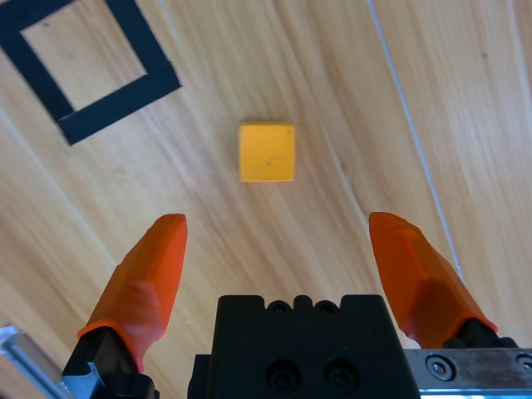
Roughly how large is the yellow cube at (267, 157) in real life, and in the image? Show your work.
Real span ≈ 4.0 cm
Endpoints: (267, 123), (267, 180)
Span in the image = 180 - 123 = 57 px
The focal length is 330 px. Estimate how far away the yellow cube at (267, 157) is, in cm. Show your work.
Depth = focal length × real span / span in the image = 330 × 4.0 / 57 = 23.2 cm
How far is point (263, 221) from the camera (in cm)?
28.9
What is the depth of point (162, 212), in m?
0.279
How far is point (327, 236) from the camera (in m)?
0.298
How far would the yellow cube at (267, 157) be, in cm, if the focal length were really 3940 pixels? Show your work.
Depth = focal length × real span / span in the image = 3940 × 4.0 / 57 = 276.5 cm
